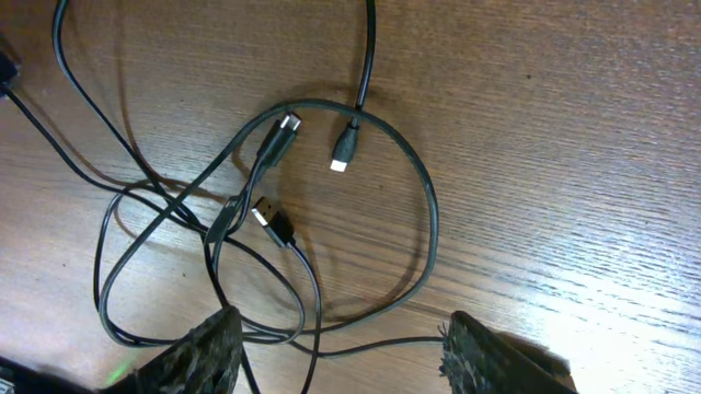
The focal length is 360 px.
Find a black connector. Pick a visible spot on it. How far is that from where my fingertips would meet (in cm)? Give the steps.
Where the fingertips would meet: at (346, 326), depth ≈ 9.5 cm
Black connector: at (274, 220), depth ≈ 21.0 cm
Forward = object depth − fingertip depth = 21.0 − 9.5 = 11.5 cm
Right of the fingertips ≈ -4.3 cm
Down from the fingertips ≈ -2.0 cm
Straight-line distance = √(forward² + right² + down²) = √(11.5² + (-4.3)² + (-2.0)²) = 12.4 cm
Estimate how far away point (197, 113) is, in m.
0.204
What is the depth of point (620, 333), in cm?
18.3
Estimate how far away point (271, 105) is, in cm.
18.7
